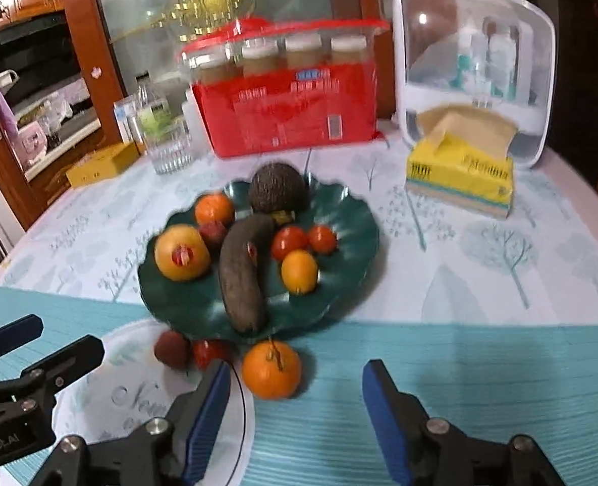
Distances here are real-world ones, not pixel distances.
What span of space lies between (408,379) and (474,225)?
0.207m

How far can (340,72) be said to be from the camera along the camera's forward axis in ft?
1.359

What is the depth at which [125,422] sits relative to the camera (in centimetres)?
18.5

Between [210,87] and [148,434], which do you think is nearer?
[148,434]

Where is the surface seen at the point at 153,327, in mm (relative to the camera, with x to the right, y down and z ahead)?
(-138, 76, 259)

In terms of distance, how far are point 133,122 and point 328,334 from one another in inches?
26.87

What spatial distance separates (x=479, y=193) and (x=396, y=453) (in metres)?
0.331

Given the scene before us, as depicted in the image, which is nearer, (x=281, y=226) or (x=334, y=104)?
(x=281, y=226)

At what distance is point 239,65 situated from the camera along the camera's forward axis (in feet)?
1.375

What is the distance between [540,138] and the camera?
14.25 inches

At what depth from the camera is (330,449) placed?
0.162 metres

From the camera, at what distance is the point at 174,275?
27.3 cm

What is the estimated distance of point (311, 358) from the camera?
0.217 m

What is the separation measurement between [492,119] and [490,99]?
10.2 centimetres

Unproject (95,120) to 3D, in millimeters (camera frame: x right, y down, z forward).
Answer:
(-1231, -802, 1494)

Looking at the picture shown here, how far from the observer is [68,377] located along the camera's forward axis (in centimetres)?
11.0

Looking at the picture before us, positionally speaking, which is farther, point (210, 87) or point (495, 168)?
point (210, 87)

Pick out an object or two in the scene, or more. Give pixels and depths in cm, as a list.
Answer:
- long dark fruit (245, 277): 23.9 cm
- reddish-brown fruit (171, 350): 20.8 cm
- orange (270, 369): 18.1 cm
- dark green wavy plate (345, 241): 29.4 cm
- yellow tissue box (461, 173): 31.6 cm
- white storage box (472, 70): 39.4 cm
